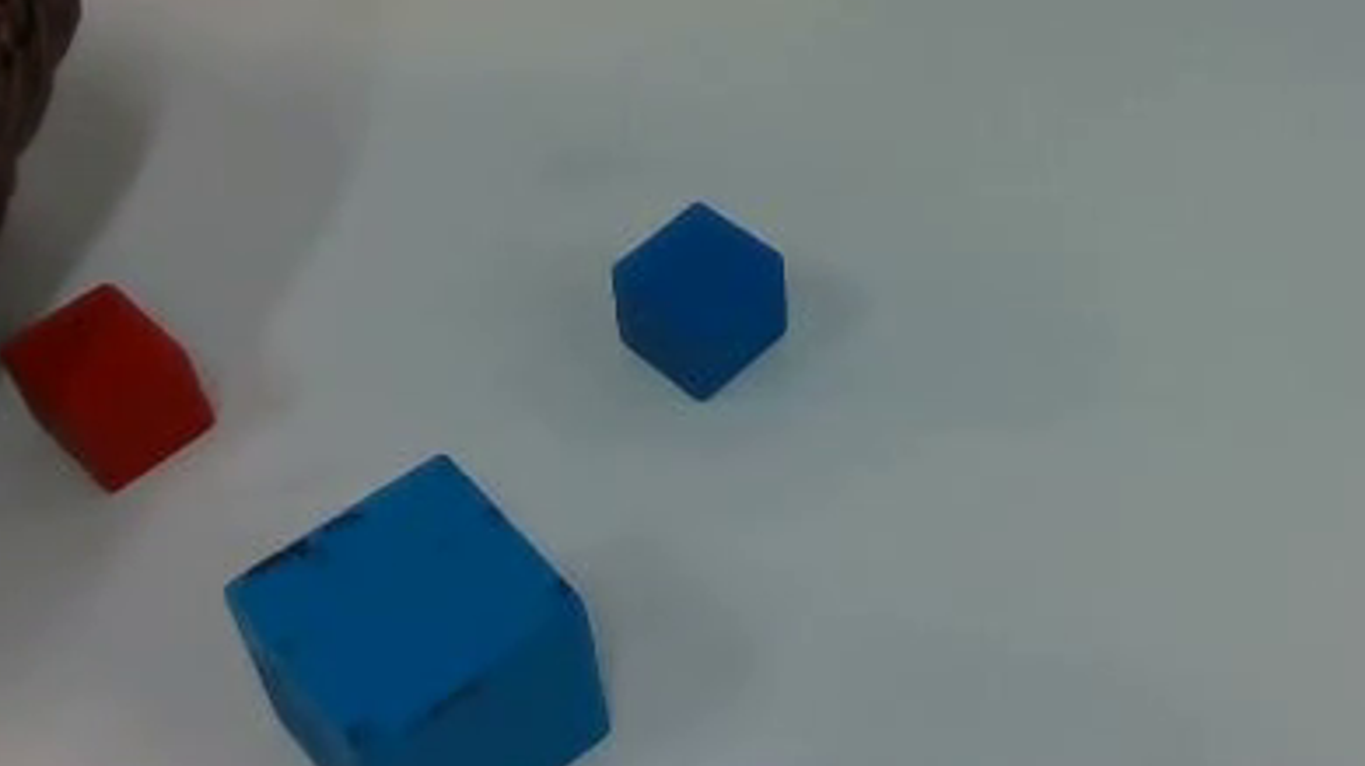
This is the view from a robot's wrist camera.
If you measured both the big blue block at (418, 641) and the small blue cube at (698, 292), which would turn out narrower?
=> The small blue cube.
From what you can see, is the red block at (99, 376) narrow enough to fit between fingers opened to 0.02 m? Return a boolean.
=> False
in this photo, which way does the big blue block at (418, 641) have to slide to end up at the red block at (99, 376): right or left?
=> Left.
As the image shows it, is the red block at (99, 376) left or right of the small blue cube at (698, 292)?
=> Left.
With the big blue block at (418, 641) as the fixed target, is the red block at (99, 376) moved down or up in the image?
=> Down.
To get the small blue cube at (698, 292) onto the big blue block at (418, 641), is the required image direction down or up?
=> Down.
